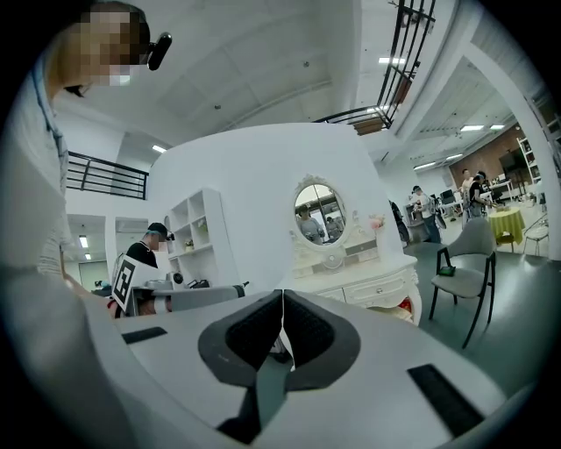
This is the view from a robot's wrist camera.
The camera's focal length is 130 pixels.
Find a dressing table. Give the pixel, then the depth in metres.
<364, 280>, 0.659 m
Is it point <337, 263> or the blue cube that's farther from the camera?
No blue cube in this image
